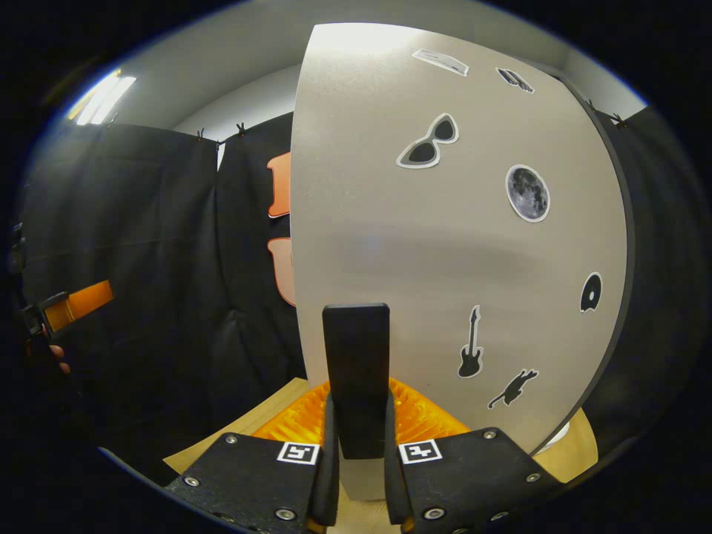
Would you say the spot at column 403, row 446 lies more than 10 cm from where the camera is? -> no
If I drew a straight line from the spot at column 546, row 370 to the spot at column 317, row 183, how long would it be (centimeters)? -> approximately 26 cm
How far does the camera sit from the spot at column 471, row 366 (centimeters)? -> approximately 15 cm
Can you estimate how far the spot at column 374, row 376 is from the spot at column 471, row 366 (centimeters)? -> approximately 9 cm
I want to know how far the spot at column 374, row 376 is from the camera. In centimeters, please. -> approximately 11 cm
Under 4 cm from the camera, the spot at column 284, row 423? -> no
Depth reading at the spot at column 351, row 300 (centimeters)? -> approximately 16 cm
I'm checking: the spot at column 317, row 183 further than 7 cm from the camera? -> yes
